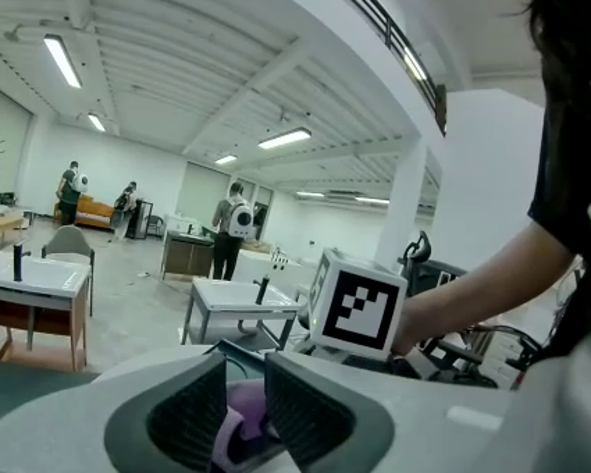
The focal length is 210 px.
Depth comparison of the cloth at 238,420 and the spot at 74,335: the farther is the spot at 74,335.
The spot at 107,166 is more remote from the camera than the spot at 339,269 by 3.5 m.
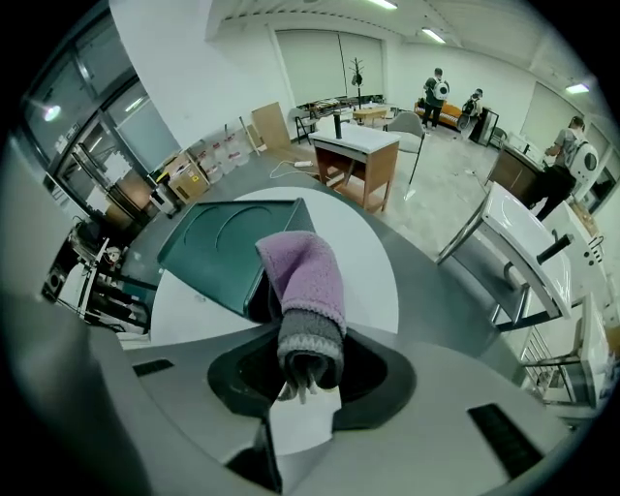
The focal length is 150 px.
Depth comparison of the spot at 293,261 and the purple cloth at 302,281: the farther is the spot at 293,261.
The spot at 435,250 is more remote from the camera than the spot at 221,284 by 1.0 m.
